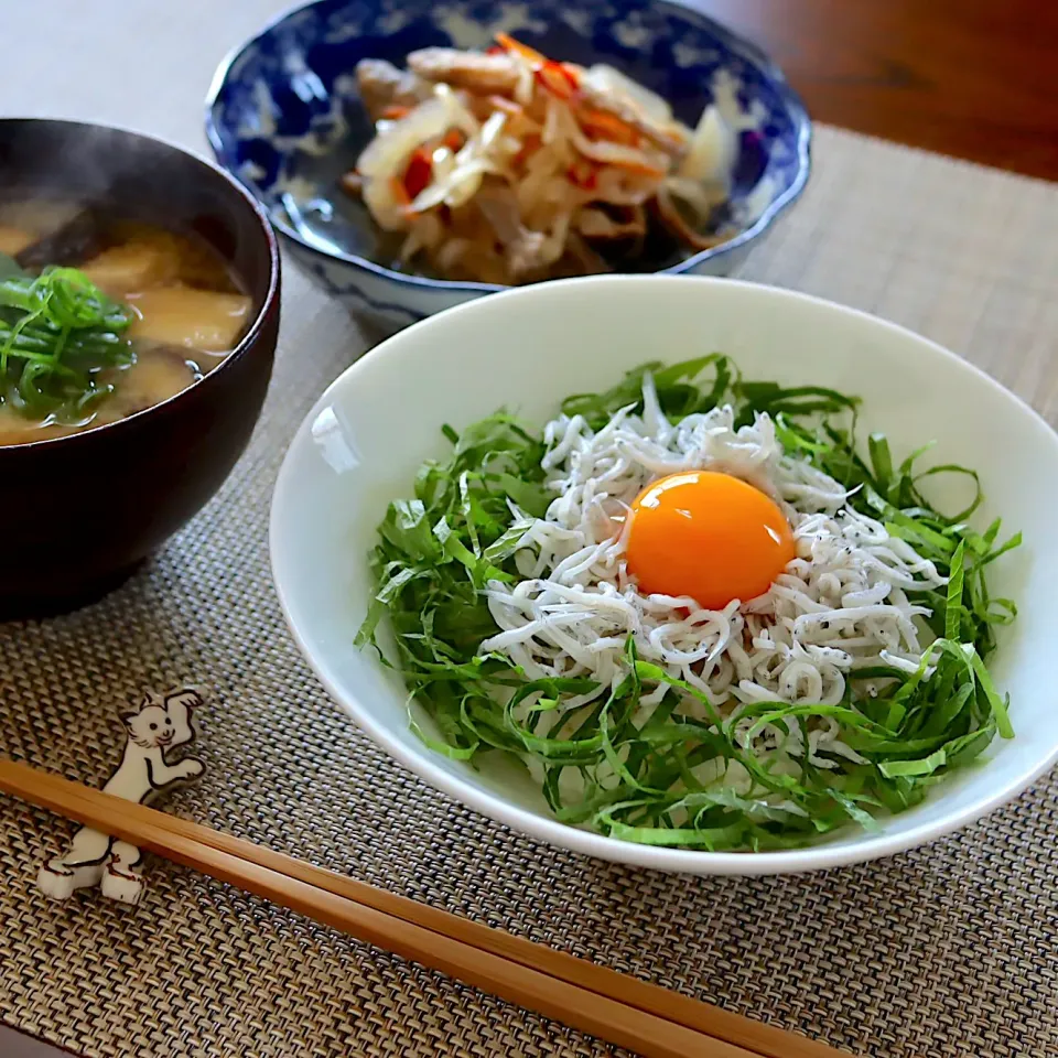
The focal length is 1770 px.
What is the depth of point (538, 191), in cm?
50.4
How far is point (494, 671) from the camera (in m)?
0.376
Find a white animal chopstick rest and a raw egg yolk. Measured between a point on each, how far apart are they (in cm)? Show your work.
White animal chopstick rest: at (133, 787), depth ≈ 37.8 cm
Raw egg yolk: at (706, 539), depth ≈ 37.9 cm
Difference across the image ≈ 13.4 cm
Depth difference = 37.9 − 37.8 = 0.1 cm
Distance = √(difference across the image² + depth difference²) = √(13.4² + 0.1²) = 13.4 cm
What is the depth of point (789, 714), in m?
0.357
